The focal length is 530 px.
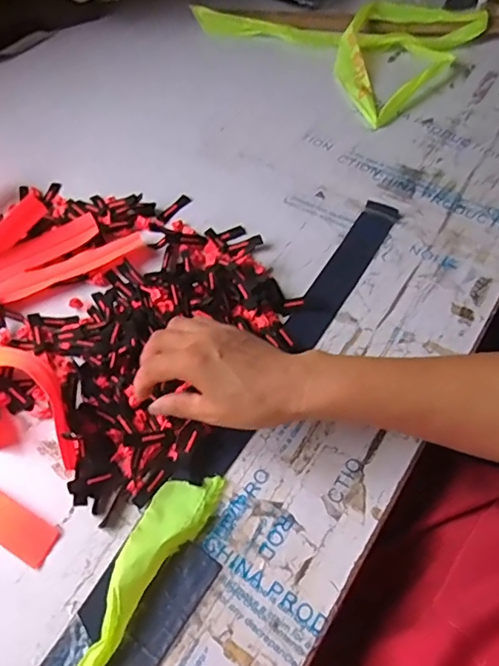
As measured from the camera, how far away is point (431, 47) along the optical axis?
0.71 metres

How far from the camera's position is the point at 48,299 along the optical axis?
0.55 m

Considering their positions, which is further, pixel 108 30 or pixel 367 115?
pixel 108 30

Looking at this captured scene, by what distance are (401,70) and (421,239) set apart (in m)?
0.31

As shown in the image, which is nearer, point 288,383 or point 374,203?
point 288,383

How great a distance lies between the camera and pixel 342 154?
0.64m

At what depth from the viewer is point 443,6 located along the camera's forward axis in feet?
2.44

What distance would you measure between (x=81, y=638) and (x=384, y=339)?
36.3 centimetres

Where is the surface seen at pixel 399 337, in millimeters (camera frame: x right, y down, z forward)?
(145, 4, 511)

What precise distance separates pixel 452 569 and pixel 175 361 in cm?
27.6

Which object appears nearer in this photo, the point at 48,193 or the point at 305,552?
the point at 305,552

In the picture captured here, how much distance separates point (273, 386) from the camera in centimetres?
38.0

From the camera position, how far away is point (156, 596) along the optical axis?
1.339 ft

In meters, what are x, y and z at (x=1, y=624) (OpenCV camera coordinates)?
(-0.193, 0.227, 0.405)

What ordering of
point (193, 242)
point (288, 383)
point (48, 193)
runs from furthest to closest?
point (48, 193) > point (193, 242) > point (288, 383)

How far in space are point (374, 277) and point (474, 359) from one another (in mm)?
197

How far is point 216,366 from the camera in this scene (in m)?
0.38

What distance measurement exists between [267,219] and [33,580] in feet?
1.39

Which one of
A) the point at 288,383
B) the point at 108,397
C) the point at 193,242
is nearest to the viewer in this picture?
the point at 288,383

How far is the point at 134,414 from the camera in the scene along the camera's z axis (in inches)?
18.74

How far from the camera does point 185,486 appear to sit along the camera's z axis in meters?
0.45

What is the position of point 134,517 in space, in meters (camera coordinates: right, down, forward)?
(-0.097, 0.155, 0.441)

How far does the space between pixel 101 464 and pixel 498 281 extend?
42.2 centimetres
